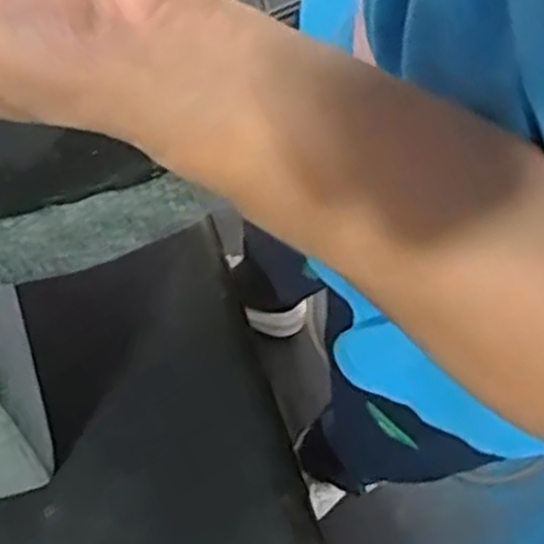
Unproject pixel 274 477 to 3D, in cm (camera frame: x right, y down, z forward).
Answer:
(0.2, 20.0, 77.9)

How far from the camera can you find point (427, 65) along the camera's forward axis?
0.305m

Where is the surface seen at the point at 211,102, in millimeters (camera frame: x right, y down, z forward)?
(-19, -53, 259)

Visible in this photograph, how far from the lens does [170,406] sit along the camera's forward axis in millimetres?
788

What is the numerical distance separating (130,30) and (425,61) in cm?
11.0

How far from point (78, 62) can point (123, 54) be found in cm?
1.4

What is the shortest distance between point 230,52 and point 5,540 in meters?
0.599

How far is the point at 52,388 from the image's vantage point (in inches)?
29.80

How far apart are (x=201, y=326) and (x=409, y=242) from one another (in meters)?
0.564

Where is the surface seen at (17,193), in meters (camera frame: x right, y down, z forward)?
(-0.107, -0.033, 0.337)

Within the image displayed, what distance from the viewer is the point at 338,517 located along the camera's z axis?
1154 mm

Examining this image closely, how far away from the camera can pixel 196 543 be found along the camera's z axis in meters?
0.741

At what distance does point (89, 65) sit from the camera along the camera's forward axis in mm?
249

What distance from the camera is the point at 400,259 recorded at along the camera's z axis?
0.874 ft

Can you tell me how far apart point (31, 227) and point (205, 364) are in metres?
0.491

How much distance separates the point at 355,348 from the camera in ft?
1.676

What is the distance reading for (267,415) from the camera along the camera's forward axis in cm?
80.0

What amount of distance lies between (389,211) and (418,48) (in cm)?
7.6
